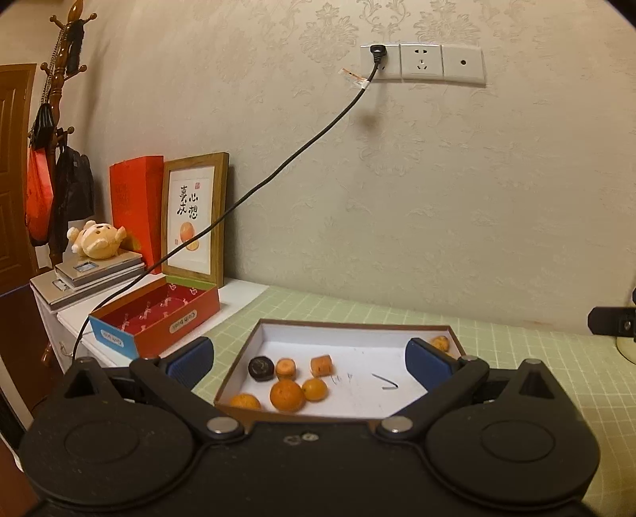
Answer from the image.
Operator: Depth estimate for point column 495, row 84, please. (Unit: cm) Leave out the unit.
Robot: 42.0
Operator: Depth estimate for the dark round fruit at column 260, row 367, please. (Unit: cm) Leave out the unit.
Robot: 40.8
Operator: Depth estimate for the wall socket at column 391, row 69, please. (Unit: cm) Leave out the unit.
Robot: 49.5
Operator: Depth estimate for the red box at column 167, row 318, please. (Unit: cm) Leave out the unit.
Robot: 47.3
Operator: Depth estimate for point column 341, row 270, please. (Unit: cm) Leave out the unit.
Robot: 69.1
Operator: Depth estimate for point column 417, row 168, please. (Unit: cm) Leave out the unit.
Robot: 55.2
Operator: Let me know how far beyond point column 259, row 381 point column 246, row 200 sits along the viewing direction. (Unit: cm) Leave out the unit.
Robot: 33.4
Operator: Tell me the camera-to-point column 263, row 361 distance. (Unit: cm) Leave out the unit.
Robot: 41.8
